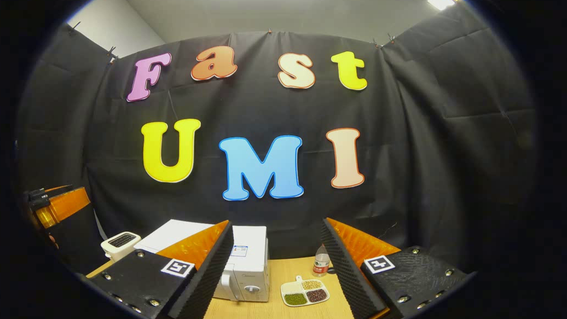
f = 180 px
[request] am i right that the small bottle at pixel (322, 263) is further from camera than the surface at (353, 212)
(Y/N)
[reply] N
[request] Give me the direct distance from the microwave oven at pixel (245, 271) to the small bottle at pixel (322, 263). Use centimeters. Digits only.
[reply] 31.8
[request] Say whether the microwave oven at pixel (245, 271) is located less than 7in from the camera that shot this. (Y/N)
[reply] N
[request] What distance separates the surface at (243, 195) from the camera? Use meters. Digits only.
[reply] 0.701
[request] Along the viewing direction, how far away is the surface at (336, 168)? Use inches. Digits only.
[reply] 29.5
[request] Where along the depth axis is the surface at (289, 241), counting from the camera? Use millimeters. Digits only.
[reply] 711
